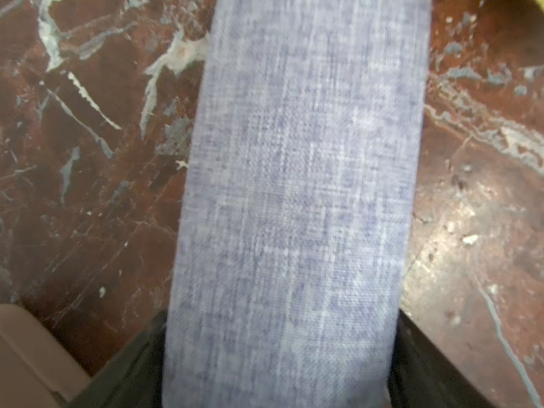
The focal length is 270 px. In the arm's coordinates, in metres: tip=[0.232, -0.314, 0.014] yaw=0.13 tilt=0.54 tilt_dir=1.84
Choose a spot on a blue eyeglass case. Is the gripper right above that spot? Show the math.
Blue eyeglass case: at (295, 162)
Going straight down, the gripper lands at: (279, 323)
Gap right in the image ≈ 0.006 m
Gap up in the image ≈ 0.050 m
Image right, in the arm's axes = (cos(yaw), sin(yaw)) = (cos(0.13), sin(0.13)) = (0.992, 0.130)
Image up, in the arm's axes = (-sin(yaw), cos(yaw)) = (-0.130, 0.992)
Move = gap right × image right + gap up × image up = 0.006 × (0.992, 0.130) + 0.050 × (-0.130, 0.992) = (-0.001, 0.050) m
New position = tip + move = (0.232, -0.314) + (-0.001, 0.050) = (0.231, -0.264) m
Length of the move = √((-0.001)² + 0.050²) = 0.050 m
Lined up (within 0.02 m)? 0.050 ≥ 0.02, so no
